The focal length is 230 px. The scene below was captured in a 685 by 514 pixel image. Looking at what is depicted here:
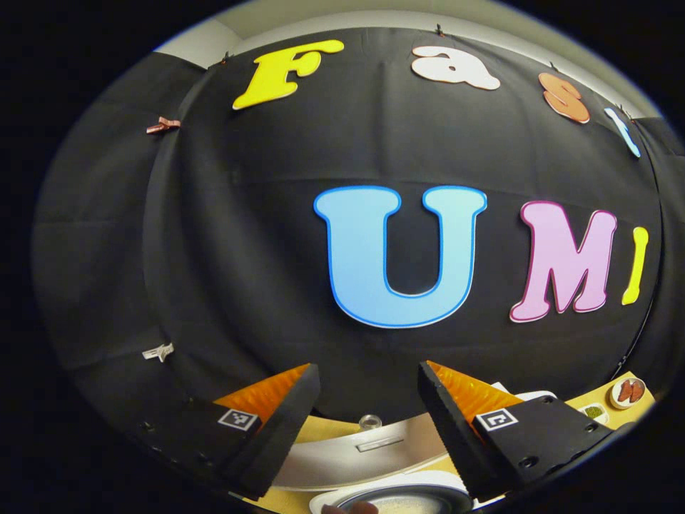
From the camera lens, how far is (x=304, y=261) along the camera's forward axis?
1.493ft

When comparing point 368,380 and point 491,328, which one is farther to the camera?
point 368,380

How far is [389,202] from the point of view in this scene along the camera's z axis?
411 millimetres

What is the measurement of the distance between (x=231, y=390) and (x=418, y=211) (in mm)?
767

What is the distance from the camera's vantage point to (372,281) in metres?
0.433

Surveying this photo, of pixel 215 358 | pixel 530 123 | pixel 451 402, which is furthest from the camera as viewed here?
pixel 215 358

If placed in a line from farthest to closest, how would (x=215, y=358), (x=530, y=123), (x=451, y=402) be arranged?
(x=215, y=358)
(x=530, y=123)
(x=451, y=402)

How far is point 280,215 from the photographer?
45.0 cm

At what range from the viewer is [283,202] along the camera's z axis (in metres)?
0.445

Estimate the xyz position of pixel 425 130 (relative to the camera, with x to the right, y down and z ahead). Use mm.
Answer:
(162, -297, 380)

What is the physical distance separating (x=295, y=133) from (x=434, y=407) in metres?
0.539

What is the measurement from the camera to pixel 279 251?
46.1 centimetres

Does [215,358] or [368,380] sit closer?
[368,380]

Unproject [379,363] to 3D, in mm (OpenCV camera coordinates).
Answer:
(77, 267, 448)

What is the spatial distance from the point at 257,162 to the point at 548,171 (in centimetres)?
67.4

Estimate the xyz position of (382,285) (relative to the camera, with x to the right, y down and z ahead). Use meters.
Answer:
(0.077, 0.062, 0.430)

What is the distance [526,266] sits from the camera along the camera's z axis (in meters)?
0.373

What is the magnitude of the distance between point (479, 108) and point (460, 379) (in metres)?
0.586

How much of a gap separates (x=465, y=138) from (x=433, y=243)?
270 mm

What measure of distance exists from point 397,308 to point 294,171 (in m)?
0.374

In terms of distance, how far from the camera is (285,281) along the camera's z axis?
46.5cm

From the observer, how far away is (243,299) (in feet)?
1.577
